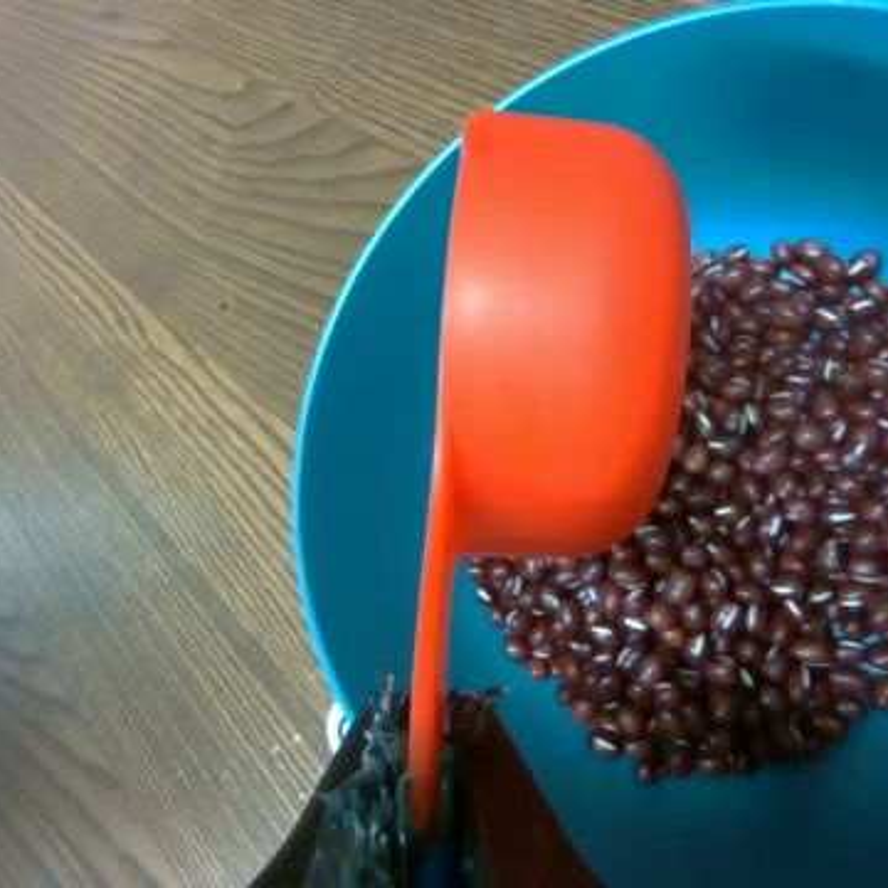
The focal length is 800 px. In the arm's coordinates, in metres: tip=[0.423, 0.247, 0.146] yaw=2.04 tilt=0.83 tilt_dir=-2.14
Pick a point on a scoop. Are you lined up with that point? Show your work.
Scoop: at (566, 279)
Going straight down, the gripper lands at: (658, 700)
Error right in the picture: about 0.020 m, after correcting for the viewing angle (in raw pixels, the point is left of the landing spot)
Error up in the picture: about 0.050 m
Picture right, in the arm's axes = (cos(yaw), sin(yaw)) = (cos(2.04), sin(2.04)) = (-0.452, 0.892)
Picture up, in the arm's axes = (-sin(yaw), cos(yaw)) = (-0.892, -0.452)
Move = error right * picture right + error up * picture up = 0.020 * (-0.452, 0.892) + 0.050 * (-0.892, -0.452) = (-0.054, -0.005) m
Goal = tip + move = (0.423, 0.247) + (-0.054, -0.005) = (0.369, 0.242) m
Length of the move = sqrt((-0.054)^2 + (-0.005)^2) = 0.054 m
Lined up (within 0.02 m)? 0.054 >= 0.02, so no
